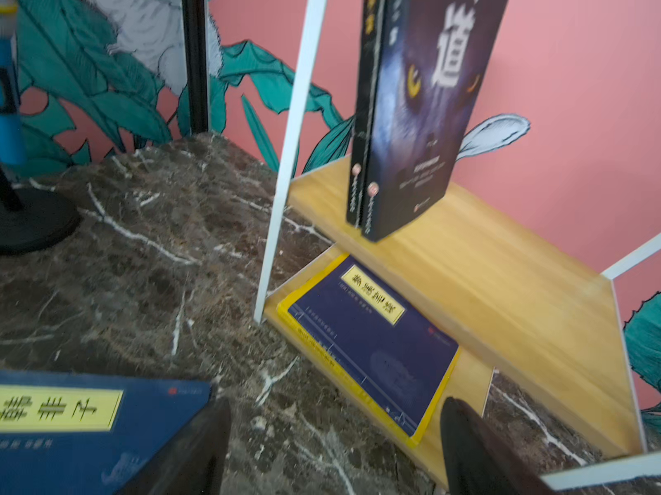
Subtracting the depth of the surface at (189,457) from that of the surface at (471,56) gives 15.5 cm.
Subtracting the depth of the surface at (244,432) from that of the surface at (133,35) gives 21.9 cm.
Subtracting the depth of the surface at (362,73) from that of the surface at (102,180) gives 30.2 cm.
The surface at (246,394) and the surface at (244,432) sit about 3.6 cm from each other.
The surface at (246,394) is at a depth of 31.4 cm.
distance from the surface at (471,56) to the surface at (133,35) is roughly 58.1 cm
